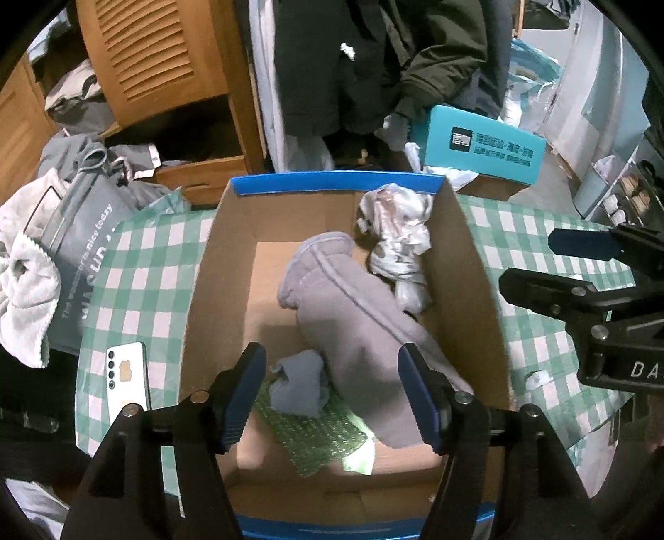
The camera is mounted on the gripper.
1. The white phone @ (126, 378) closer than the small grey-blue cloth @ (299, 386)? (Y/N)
N.
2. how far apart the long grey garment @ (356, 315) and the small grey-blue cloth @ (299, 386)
roughly 77mm
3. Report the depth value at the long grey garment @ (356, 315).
That's 207mm.
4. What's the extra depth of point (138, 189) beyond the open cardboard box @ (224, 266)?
Just about 370mm.
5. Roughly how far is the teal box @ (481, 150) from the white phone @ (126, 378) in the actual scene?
About 745mm, straight-line.
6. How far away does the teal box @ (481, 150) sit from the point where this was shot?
Its depth is about 426mm.
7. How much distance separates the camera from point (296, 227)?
Estimated at 302mm.
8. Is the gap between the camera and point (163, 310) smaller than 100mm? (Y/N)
N.
